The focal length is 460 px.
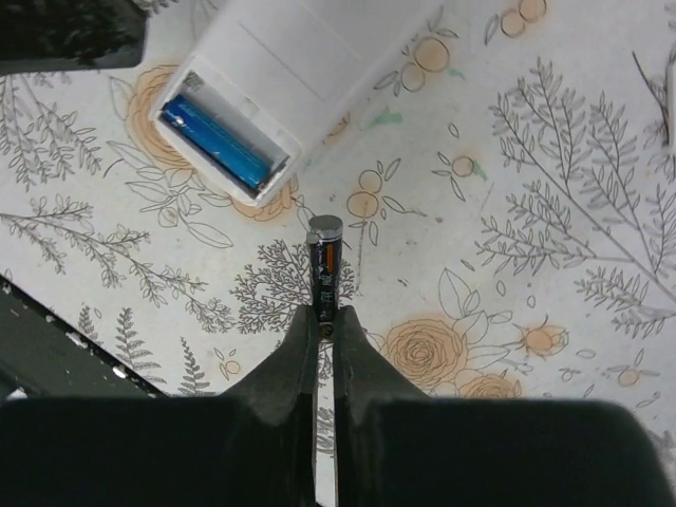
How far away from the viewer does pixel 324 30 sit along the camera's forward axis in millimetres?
148

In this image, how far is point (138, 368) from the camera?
0.730 feet

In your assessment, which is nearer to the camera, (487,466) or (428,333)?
(487,466)

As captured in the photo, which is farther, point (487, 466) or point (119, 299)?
point (119, 299)

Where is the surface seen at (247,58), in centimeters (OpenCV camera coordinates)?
(-3.0, -6.5, 15.2)

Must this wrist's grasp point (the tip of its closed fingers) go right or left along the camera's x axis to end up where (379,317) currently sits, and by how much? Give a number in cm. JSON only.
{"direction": "right", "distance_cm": 2.2}

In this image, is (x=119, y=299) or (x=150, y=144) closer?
(x=150, y=144)

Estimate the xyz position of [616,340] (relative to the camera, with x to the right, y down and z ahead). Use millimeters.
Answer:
(126, 40, 208)

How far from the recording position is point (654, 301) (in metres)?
0.200

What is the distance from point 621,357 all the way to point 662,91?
11.7cm

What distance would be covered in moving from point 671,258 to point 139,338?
0.784 feet

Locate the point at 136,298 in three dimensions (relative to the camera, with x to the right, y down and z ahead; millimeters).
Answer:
(-93, 21, 208)

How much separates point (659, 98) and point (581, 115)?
28 millimetres

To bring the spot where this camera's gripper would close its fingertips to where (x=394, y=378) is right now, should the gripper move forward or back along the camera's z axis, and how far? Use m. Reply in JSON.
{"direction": "back", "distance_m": 0.063}

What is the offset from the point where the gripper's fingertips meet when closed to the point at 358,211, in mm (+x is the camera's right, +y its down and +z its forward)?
(12, -37, 40)

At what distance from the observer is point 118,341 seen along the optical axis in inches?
8.55

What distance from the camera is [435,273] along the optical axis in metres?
0.198

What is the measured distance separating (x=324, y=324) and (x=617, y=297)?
0.146 m

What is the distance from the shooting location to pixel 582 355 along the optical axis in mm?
211

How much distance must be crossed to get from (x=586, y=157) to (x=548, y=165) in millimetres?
14

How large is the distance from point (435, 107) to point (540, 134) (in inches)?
1.64

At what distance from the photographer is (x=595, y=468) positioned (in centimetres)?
3.1

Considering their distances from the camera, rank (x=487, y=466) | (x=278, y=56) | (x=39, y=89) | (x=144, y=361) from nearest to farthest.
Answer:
(x=487, y=466)
(x=278, y=56)
(x=39, y=89)
(x=144, y=361)

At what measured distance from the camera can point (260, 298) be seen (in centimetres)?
20.6

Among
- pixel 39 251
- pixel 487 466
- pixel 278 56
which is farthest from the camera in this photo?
pixel 39 251

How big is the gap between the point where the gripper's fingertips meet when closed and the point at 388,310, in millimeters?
63

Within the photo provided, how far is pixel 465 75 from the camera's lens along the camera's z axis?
0.552 ft
